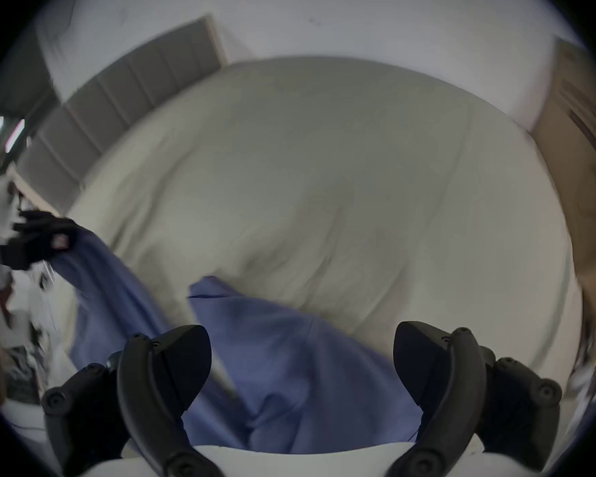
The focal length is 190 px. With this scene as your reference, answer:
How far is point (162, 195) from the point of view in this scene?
233 mm

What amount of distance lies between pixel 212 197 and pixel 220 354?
169 mm

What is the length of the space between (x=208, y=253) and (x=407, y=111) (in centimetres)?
38.6

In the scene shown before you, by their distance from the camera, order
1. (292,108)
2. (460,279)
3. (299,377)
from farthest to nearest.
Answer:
(292,108)
(460,279)
(299,377)

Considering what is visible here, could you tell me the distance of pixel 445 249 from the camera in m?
0.15

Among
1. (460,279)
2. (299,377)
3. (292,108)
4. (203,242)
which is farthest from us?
(292,108)

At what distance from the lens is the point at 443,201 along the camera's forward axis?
0.17m

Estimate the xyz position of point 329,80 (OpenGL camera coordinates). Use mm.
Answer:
(73, 368, -348)

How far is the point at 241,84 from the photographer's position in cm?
40.8

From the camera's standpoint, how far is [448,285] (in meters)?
0.14

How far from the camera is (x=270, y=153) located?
235 mm

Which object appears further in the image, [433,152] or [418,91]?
[418,91]

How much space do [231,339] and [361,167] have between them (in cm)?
21.5

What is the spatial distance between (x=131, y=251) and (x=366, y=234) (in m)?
0.29

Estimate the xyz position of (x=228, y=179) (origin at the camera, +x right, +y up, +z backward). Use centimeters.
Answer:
(-8.6, 7.3, -22.3)

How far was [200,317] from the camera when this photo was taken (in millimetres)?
138

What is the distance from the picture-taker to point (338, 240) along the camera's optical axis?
0.17 metres

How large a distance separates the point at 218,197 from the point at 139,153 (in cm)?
34.1

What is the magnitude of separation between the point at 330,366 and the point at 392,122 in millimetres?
326

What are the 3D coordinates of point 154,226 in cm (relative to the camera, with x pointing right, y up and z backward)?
(-18.7, 1.6, -20.8)

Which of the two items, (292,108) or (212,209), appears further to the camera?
(292,108)

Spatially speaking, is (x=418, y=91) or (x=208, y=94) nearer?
(x=418, y=91)

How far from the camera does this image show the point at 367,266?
156 millimetres
